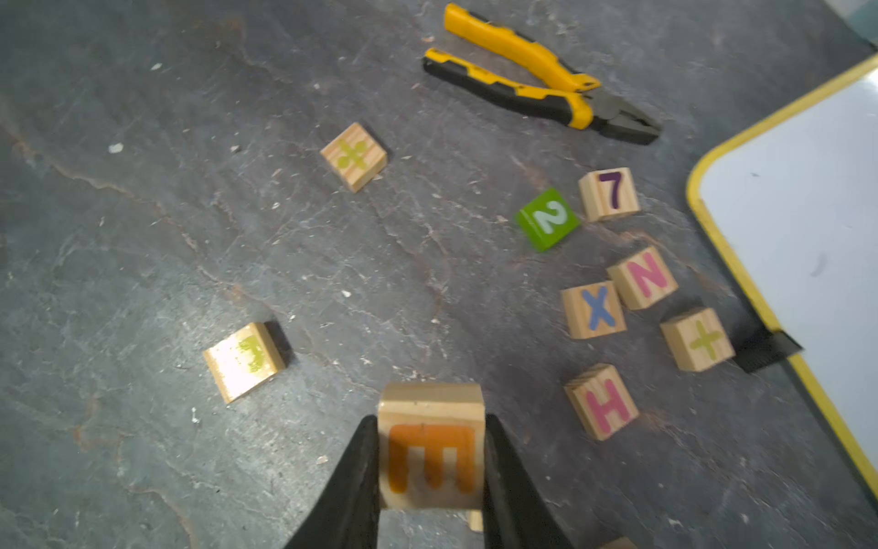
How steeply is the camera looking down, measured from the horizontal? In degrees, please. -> ~78 deg.
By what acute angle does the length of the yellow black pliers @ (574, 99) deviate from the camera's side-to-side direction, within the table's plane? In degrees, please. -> ~23 deg.
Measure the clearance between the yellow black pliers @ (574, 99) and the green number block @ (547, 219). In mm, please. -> ~54 millimeters.
